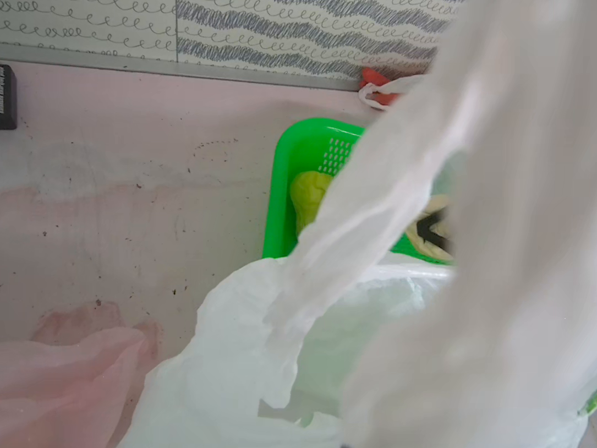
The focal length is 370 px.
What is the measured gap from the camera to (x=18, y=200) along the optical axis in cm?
43.7

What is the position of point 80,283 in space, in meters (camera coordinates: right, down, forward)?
(-0.208, 0.055, 0.420)

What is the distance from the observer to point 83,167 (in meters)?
0.466

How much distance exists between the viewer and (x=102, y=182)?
1.522ft

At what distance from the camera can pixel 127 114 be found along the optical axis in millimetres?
503

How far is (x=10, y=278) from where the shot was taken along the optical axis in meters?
0.409

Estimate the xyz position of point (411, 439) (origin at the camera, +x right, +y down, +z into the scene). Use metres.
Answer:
(0.025, 0.044, 0.078)

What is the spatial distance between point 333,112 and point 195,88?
7.90 inches

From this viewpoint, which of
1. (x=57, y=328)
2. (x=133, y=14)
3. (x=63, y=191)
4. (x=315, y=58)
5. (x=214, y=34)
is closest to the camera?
(x=57, y=328)

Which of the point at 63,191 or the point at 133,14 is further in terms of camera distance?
the point at 133,14

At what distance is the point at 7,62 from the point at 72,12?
0.290 ft

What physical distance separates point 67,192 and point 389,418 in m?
0.456

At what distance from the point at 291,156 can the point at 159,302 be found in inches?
8.00

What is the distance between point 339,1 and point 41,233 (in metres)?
0.434

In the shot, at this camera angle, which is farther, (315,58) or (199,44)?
(315,58)

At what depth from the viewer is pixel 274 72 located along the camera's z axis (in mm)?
607

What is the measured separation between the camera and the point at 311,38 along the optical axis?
0.559 metres

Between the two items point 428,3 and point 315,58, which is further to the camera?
point 315,58

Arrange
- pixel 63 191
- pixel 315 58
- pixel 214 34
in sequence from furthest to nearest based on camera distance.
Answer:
1. pixel 315 58
2. pixel 214 34
3. pixel 63 191

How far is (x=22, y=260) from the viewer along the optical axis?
0.417 meters

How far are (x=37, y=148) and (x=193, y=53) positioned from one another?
0.725 ft

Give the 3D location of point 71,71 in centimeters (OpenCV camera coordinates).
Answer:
(-26.3, -17.2, 50.8)

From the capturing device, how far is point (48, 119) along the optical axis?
477 mm
